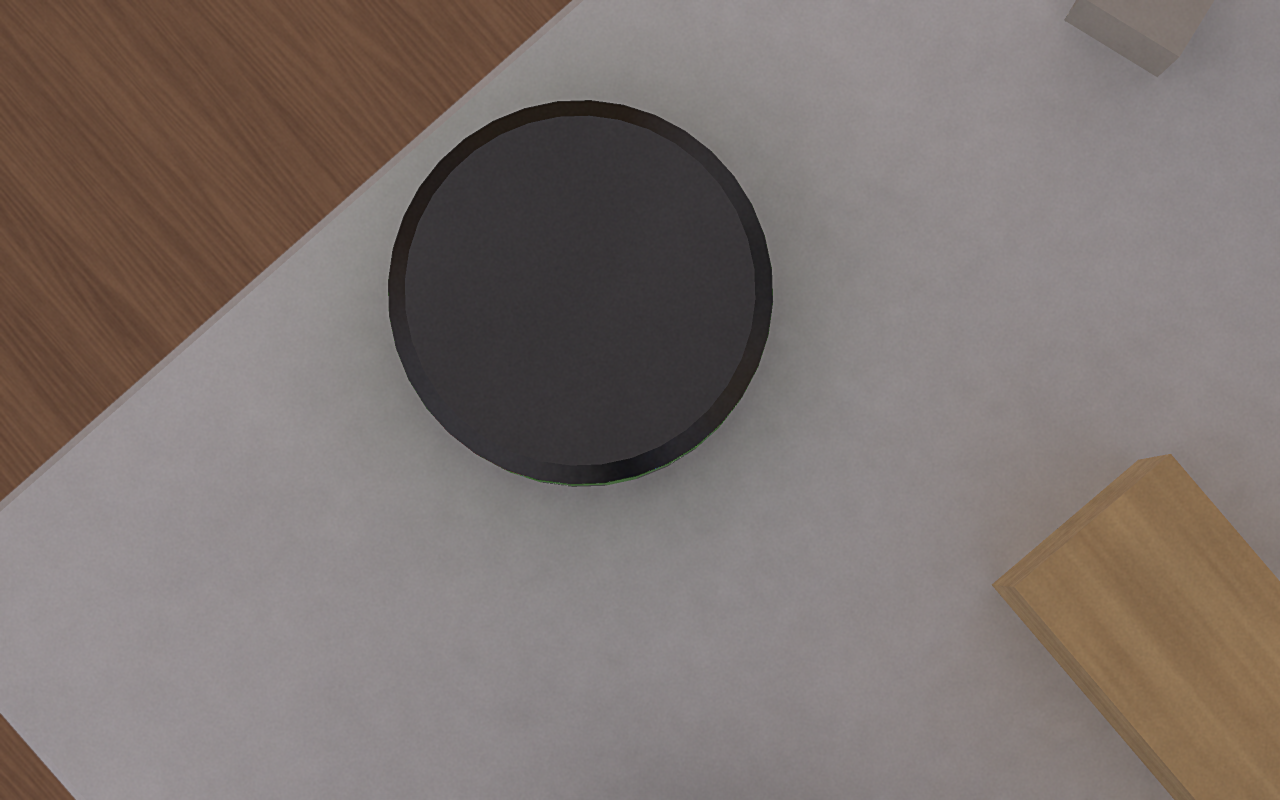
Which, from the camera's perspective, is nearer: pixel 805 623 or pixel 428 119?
pixel 805 623

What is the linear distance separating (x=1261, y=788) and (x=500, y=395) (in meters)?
0.18

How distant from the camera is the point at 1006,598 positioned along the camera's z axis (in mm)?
754

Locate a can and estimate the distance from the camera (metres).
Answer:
(580, 293), 0.731 metres

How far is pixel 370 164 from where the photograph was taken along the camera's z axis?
1.57 m

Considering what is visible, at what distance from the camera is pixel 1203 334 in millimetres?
765

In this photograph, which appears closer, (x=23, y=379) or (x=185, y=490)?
(x=185, y=490)

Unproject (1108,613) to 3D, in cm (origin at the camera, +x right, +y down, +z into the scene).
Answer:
(10.1, 4.6, 71.5)

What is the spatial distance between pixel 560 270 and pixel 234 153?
867 mm

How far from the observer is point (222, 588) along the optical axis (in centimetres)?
76.3

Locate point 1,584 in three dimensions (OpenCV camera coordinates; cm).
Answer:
(-14.6, 4.2, 76.3)

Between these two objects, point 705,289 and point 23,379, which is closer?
point 705,289

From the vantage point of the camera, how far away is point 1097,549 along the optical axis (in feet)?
2.35

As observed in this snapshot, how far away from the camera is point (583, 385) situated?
0.73m

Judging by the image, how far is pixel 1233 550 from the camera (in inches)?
28.18

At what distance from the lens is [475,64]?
5.175 ft

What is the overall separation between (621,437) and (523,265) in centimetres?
4.3
